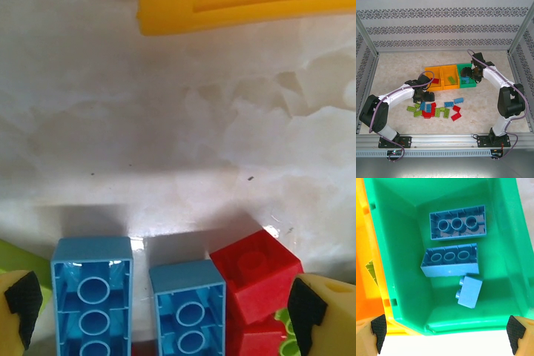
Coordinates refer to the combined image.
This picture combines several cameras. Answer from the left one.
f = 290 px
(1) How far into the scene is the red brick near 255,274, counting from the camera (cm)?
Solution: ~12.6 centimeters.
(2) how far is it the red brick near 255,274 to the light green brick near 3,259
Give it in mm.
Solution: ~106 millimeters.
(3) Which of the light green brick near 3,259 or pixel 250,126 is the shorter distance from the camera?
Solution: The light green brick near 3,259.
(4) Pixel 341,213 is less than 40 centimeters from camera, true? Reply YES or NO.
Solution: YES.
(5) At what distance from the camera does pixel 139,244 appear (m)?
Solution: ~0.140 meters.
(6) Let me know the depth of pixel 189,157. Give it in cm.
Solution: ~13.4 centimeters.
